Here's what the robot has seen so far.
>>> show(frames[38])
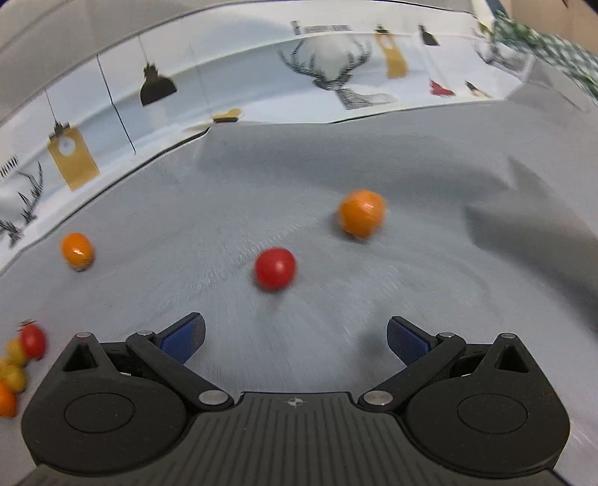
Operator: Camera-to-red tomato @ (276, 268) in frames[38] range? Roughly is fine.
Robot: Close to 7 inches.
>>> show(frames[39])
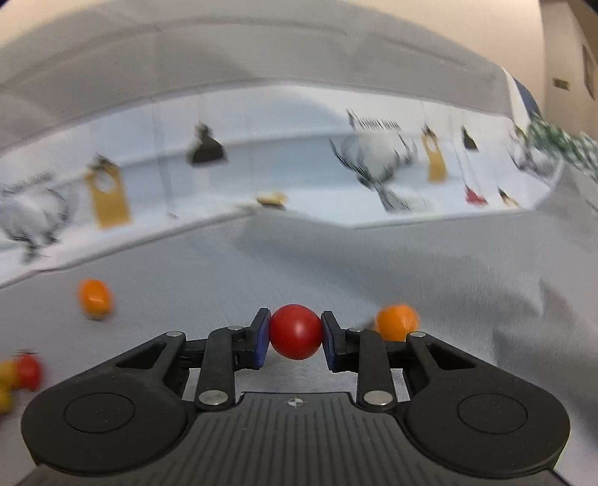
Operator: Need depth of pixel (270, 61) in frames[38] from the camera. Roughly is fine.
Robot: 15 inches or so.
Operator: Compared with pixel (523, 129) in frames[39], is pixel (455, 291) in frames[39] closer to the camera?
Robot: yes
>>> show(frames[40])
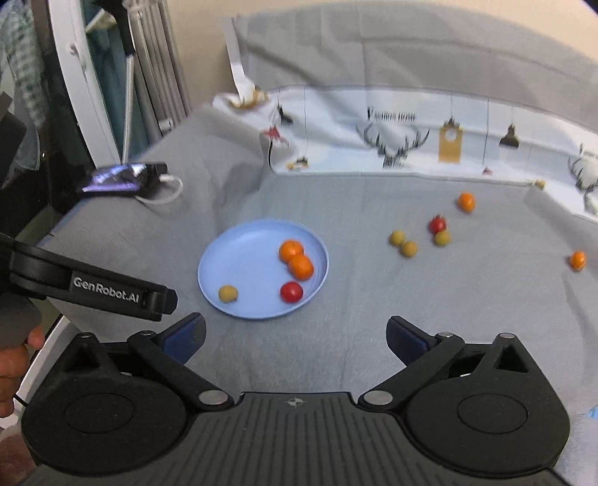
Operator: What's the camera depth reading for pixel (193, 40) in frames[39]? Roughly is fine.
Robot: Roughly 12 inches.
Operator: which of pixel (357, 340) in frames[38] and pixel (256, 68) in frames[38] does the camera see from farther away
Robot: Farther: pixel (256, 68) in frames[38]
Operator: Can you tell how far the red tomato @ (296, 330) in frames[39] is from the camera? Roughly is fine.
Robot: It's 5 inches away.
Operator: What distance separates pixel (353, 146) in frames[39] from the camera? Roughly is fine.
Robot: Maybe 18 inches.
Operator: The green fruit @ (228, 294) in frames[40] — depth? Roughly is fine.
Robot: The depth is 15 inches.
